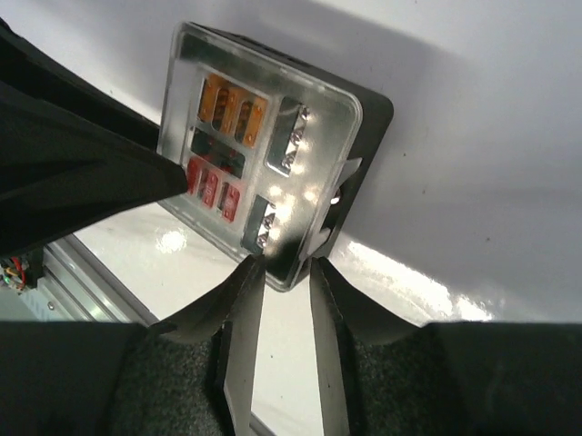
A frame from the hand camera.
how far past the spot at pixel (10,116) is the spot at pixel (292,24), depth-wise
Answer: 3.8 cm
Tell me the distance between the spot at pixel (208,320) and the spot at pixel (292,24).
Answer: 12.9 cm
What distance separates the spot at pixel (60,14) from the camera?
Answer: 23.5 cm
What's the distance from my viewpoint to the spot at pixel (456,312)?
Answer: 14.7 cm
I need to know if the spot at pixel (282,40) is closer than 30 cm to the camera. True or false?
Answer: true
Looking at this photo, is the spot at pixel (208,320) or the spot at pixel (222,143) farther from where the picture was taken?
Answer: the spot at pixel (222,143)
